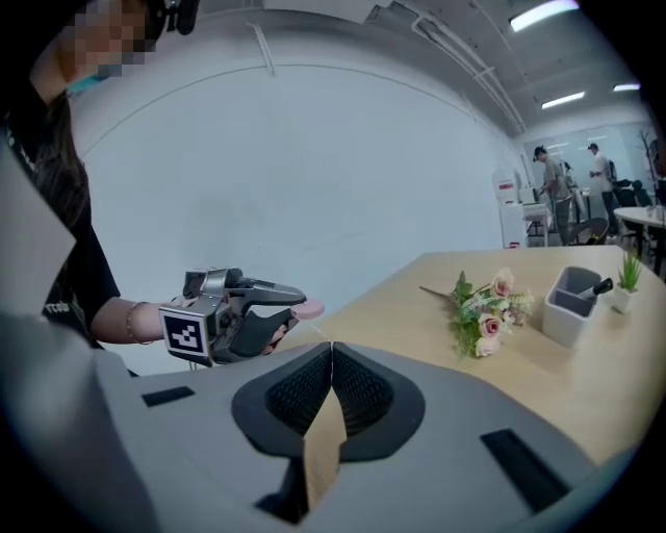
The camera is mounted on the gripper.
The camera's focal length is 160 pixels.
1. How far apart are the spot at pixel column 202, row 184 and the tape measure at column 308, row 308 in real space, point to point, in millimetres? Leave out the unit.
736
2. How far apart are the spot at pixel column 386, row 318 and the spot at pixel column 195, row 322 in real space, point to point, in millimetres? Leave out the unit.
401
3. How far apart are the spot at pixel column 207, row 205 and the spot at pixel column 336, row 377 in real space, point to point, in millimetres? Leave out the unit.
767
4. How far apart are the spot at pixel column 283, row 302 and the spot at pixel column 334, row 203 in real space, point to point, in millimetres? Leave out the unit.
607
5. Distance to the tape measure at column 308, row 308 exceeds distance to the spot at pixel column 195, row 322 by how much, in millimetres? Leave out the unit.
90
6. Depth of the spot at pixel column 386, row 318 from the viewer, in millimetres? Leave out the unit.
394
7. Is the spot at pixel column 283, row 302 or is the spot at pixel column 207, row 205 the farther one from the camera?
spot at pixel column 207, row 205
